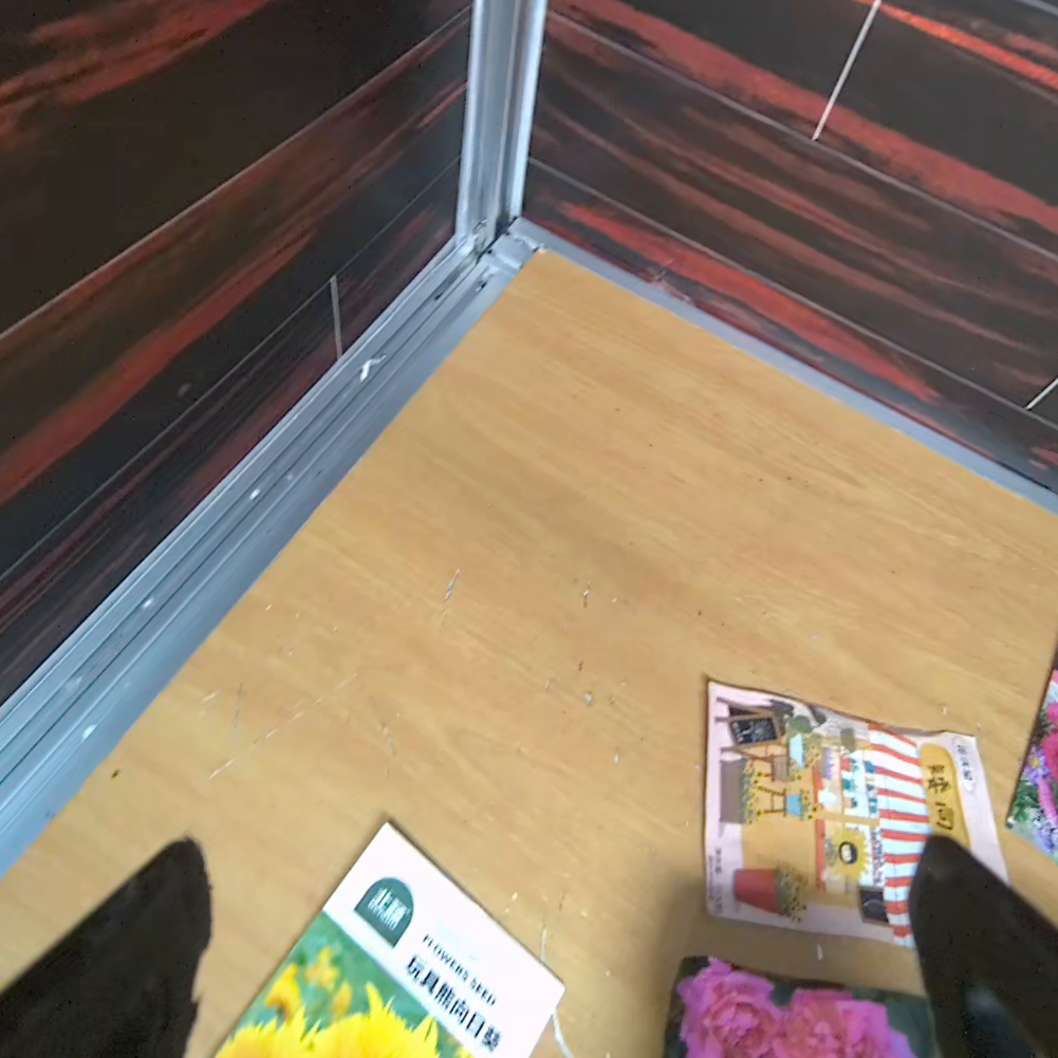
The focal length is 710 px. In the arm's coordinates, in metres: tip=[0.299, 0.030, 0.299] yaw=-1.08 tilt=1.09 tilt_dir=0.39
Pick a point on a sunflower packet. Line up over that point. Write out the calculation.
Sunflower packet: pixel (385, 990)
Going straight down, the gripper lands at: (426, 968)
Offset right in the picture ≈ -0.018 m
Offset up in the picture ≈ -0.008 m
Picture right, in the arm's axes = (cos(yaw), sin(yaw)) = (cos(-1.08), sin(-1.08)) = (0.471, -0.882)
Picture up, in the arm's axes = (-sin(yaw), cos(yaw)) = (0.882, 0.471)
Move = offset right × picture right + offset up × picture up = -0.018 × (0.471, -0.882) + (-0.008) × (0.882, 0.471) = (-0.016, 0.012) m
Target = tip + move = (0.299, 0.030) + (-0.016, 0.012) = (0.283, 0.042) m
Length of the move = √((-0.016)² + 0.012²) = 0.02000 m
Lined up before the move (within 0.02 m)? 0.02000 ≥ 0.02, so no
